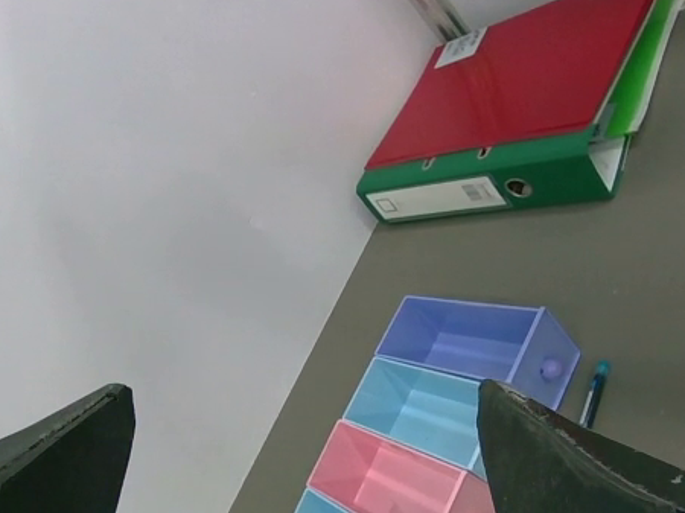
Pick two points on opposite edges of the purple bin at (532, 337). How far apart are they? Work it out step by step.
True size ≈ 18.0 cm
Edge pixels: (398, 312), (574, 366)
Apparent size = sqrt((574 - 398)^2 + (366 - 312)^2) = 184 px
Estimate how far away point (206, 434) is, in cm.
73.6
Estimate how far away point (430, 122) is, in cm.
75.6
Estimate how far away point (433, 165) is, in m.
0.699
